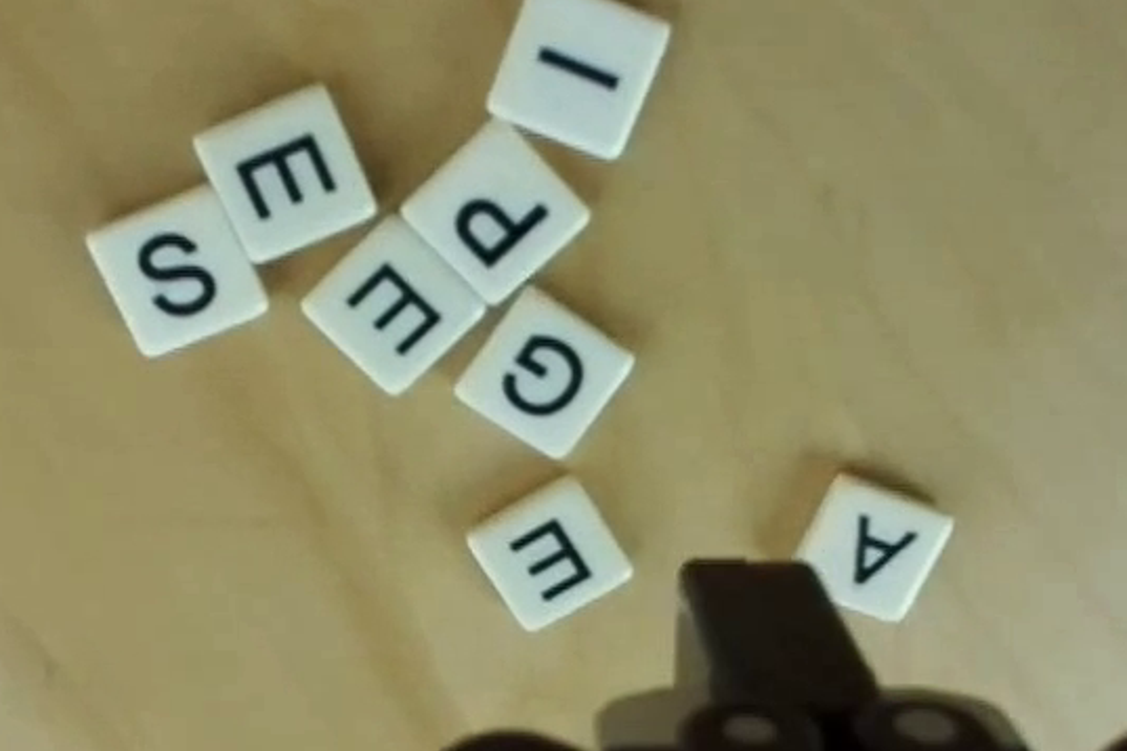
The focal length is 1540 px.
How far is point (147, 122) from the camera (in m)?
0.202
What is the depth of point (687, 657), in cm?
15.5
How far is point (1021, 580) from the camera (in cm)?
23.3
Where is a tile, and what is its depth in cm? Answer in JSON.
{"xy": [882, 548], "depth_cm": 22.6}
